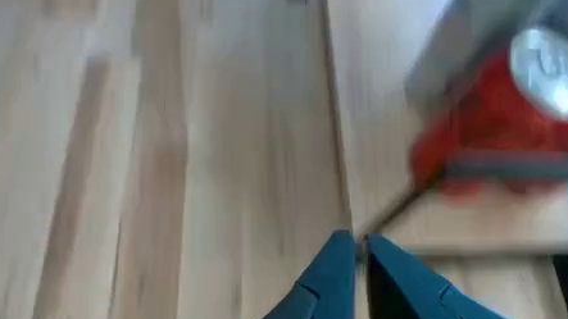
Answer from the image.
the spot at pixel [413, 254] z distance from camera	0.292 m.
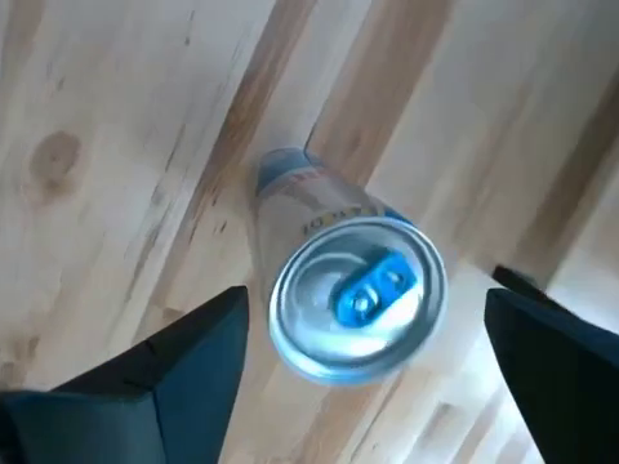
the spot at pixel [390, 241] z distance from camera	0.127 m.
